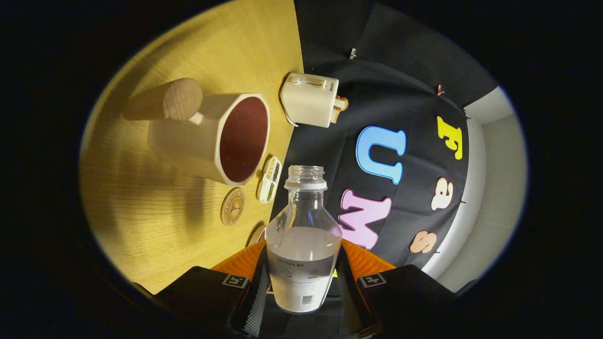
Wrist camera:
depth of the round wooden coaster at (232, 205)
(in m) No need to be exact.
Answer:
About 0.28 m.
which is deeper the point at (300, 66) or the white cup at (214, 136)
Answer:
The point at (300, 66) is deeper.
Is it more than 0.3 m from the camera to the cream toaster at (311, 98)?
Answer:
yes
